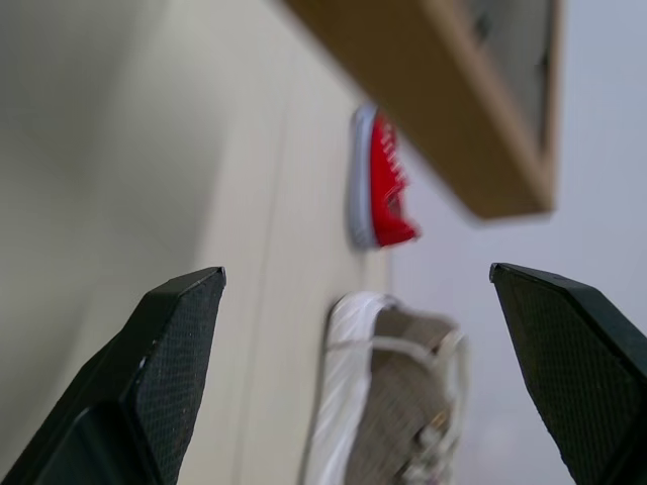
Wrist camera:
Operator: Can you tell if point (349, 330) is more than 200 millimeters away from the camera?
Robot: yep
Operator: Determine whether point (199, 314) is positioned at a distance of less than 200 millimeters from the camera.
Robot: yep
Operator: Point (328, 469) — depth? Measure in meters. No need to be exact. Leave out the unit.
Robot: 0.24
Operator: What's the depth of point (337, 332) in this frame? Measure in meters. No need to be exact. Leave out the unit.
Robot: 0.30
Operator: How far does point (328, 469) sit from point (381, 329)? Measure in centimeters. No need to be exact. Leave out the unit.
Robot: 11
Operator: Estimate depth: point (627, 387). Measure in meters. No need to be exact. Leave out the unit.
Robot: 0.06
